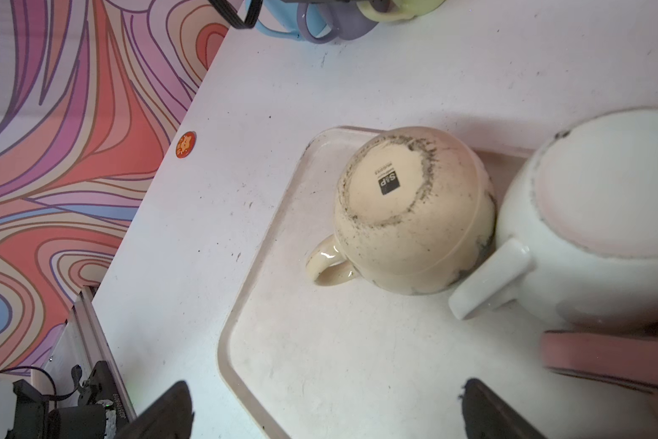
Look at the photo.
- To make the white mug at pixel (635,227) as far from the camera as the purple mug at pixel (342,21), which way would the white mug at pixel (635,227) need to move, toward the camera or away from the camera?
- away from the camera
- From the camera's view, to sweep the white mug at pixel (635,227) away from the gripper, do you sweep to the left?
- no
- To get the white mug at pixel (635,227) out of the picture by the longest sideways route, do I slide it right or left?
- left
